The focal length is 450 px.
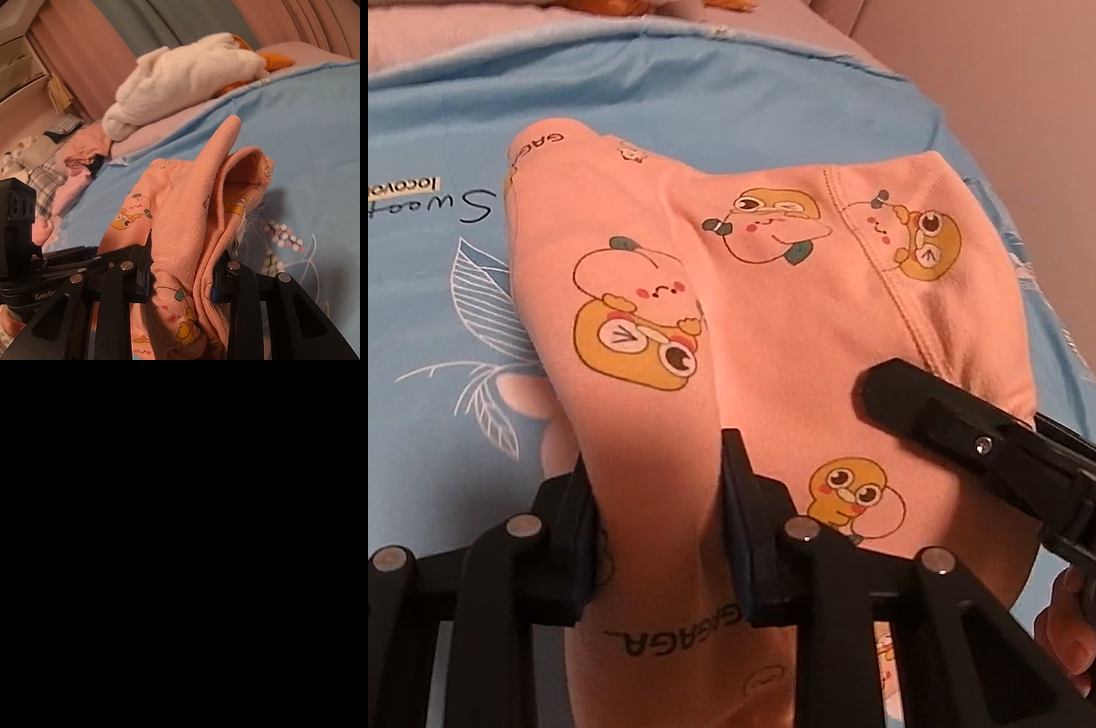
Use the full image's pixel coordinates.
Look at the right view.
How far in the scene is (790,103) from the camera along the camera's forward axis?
404 mm

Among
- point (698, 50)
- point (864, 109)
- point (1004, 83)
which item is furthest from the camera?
point (1004, 83)

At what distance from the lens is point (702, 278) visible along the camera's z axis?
140 millimetres

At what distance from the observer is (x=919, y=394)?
4.47 inches

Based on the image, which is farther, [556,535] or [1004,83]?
[1004,83]

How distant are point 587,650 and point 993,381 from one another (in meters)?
0.132

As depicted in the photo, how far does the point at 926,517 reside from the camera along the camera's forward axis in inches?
4.48

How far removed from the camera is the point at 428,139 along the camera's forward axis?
24.6cm

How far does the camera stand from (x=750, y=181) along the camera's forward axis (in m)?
0.162

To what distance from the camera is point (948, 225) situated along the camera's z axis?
0.143m

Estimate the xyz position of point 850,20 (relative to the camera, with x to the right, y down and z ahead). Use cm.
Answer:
(42.2, -106.3, 109.1)

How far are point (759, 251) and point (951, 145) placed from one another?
0.561 m

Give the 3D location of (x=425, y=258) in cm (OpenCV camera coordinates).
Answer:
(-17.3, -5.8, 20.8)

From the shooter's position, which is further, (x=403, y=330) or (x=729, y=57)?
(x=729, y=57)

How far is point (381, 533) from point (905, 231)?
0.769ft

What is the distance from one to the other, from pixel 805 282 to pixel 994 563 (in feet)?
0.340

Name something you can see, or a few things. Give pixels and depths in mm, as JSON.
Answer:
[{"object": "pink pillow", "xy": [375, 46], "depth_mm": 209}, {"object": "folded peach garment", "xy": [742, 319], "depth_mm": 136}]

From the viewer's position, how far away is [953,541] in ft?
0.354
